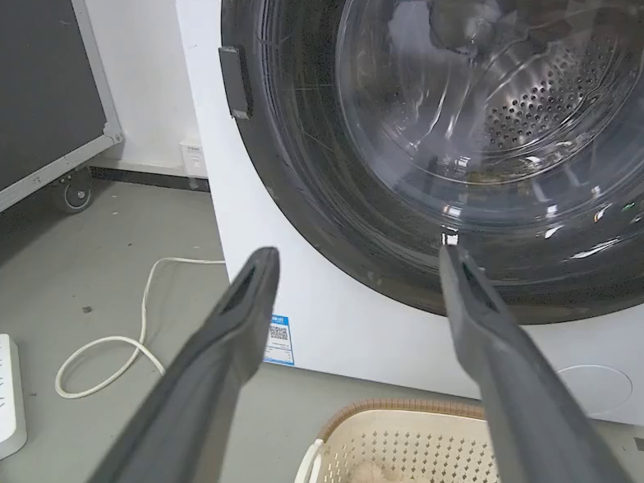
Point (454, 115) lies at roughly 39.5 cm from the camera.
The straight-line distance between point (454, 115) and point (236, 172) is 24.3 cm.
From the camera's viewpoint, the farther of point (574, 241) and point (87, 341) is point (87, 341).
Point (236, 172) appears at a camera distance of 45.9 cm.
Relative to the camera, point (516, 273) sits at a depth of 38.6 cm.
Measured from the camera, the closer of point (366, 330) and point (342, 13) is point (342, 13).
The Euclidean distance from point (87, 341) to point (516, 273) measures 73.6 cm.
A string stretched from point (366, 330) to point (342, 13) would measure 38.1 cm.
